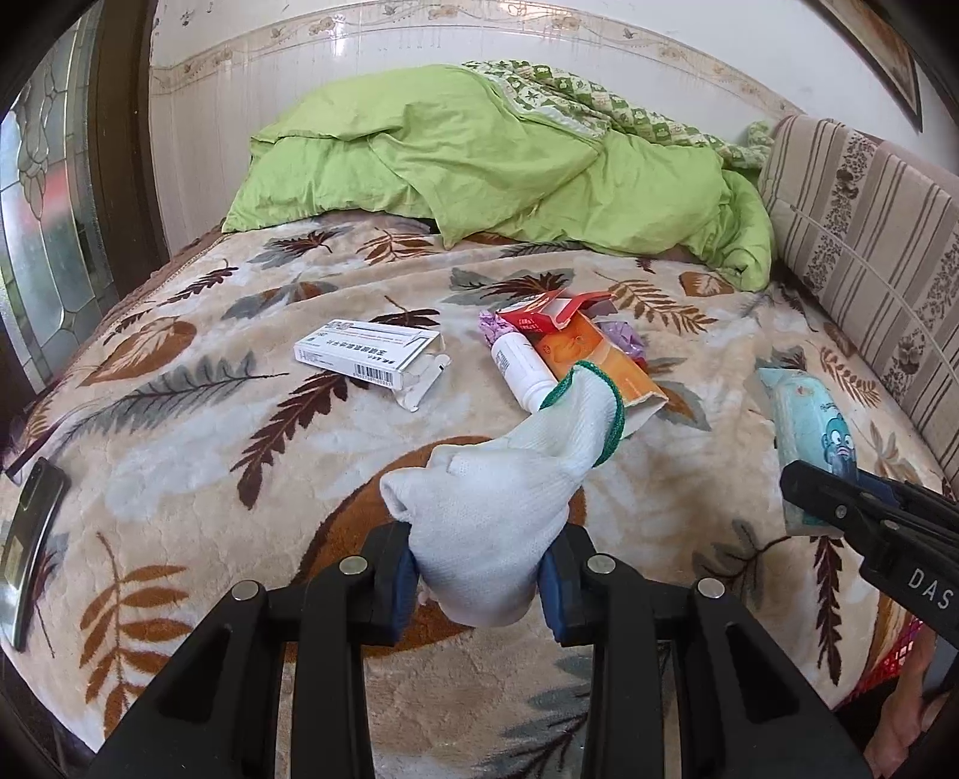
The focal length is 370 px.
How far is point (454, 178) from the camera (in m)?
0.48
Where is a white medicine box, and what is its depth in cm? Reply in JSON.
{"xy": [366, 353], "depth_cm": 24.5}
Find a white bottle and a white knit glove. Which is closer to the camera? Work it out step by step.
White bottle: pixel (522, 371), depth ≈ 25.0 cm
White knit glove: pixel (504, 480), depth ≈ 9.2 cm
Comparison: 9.2 < 25.0
Closer to the camera: white knit glove
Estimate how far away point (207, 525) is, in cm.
15.2
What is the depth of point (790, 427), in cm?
12.6
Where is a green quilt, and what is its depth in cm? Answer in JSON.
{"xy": [480, 161], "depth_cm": 47.2}
